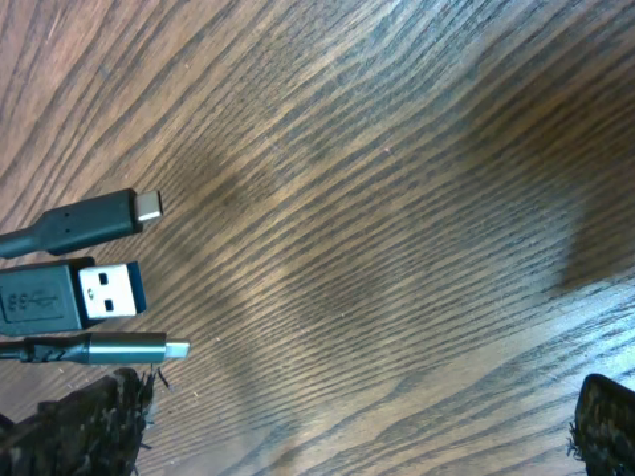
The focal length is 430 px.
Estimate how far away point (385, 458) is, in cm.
16.9
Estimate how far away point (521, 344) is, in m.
0.127
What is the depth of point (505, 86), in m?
0.101
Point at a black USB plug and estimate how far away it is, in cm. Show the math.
Location: (39, 298)
Endpoints: (41, 264), (50, 331)
Apparent span = √((50 - 41)² + (331 - 264)²) = 68 px
Real span ≈ 2.0 cm
Depth = focal length · real span / apparent span = 430 · 2.0 / 68 = 12.6 cm
